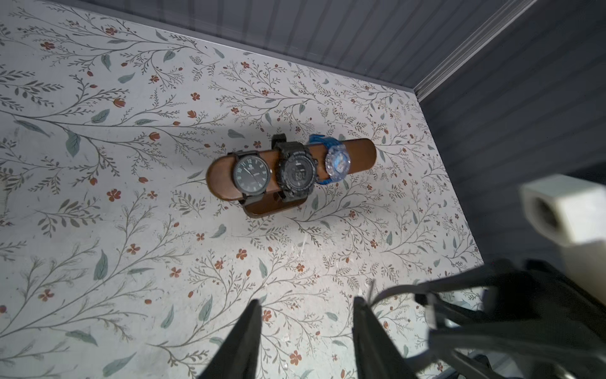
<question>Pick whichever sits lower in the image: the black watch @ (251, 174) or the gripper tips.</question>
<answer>The gripper tips</answer>
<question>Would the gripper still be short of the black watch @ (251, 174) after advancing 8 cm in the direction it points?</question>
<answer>Yes</answer>
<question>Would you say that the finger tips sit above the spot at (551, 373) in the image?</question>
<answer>Yes</answer>
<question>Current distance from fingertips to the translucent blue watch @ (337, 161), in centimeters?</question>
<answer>19.7 cm</answer>
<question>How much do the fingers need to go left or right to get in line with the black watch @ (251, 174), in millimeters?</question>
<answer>Left by 54 mm</answer>
